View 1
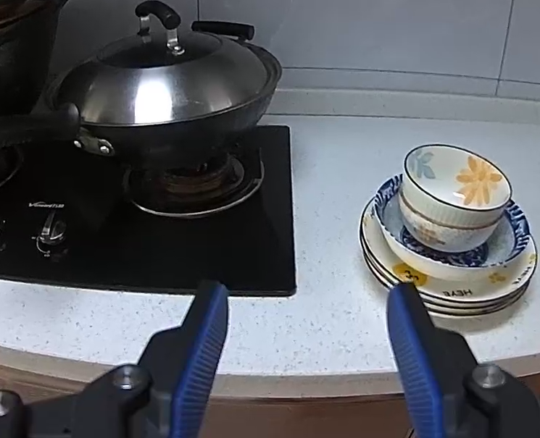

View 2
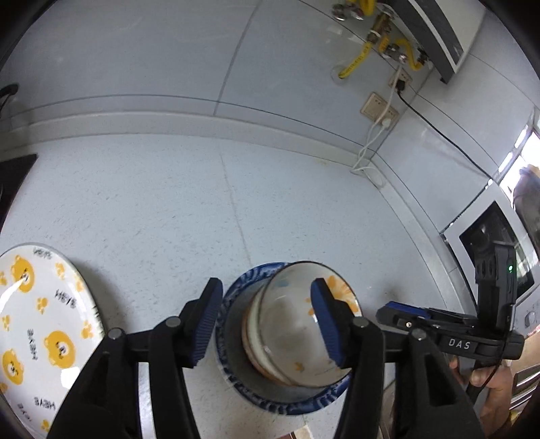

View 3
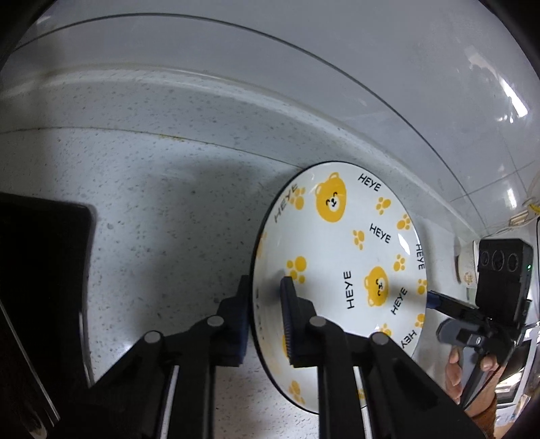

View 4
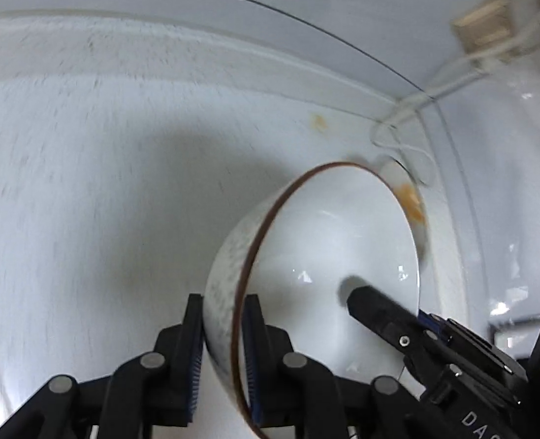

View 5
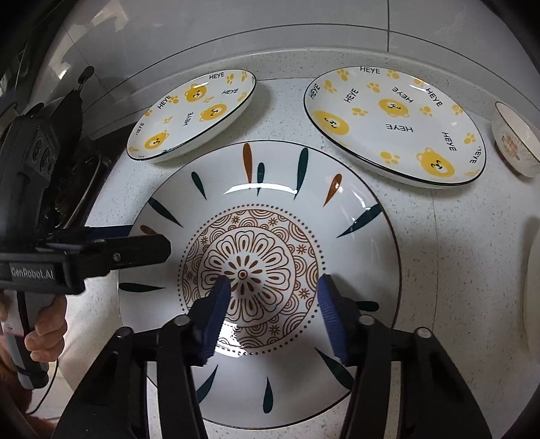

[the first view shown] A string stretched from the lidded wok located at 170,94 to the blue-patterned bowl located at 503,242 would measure 36.9 centimeters.
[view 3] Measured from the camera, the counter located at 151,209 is 11.6 centimeters away.
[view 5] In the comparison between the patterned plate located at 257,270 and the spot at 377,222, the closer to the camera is the spot at 377,222.
